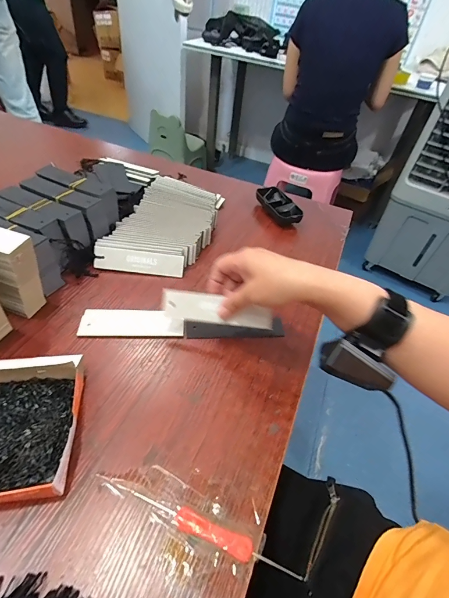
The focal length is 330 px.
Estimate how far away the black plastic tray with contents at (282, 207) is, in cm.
61.9
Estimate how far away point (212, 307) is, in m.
0.374
